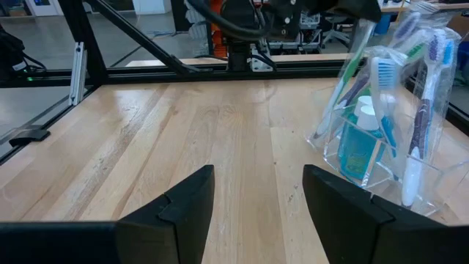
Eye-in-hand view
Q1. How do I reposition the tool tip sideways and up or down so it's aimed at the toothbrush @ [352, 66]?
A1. 5.4 inches to the right / 1.2 inches up.

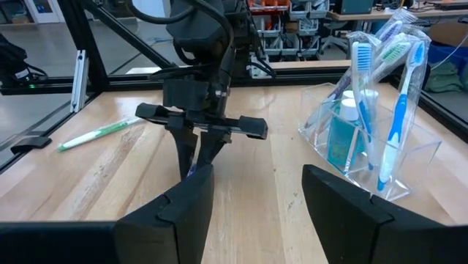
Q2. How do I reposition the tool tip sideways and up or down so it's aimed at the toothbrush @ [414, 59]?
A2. 6.9 inches to the right / 1.7 inches up.

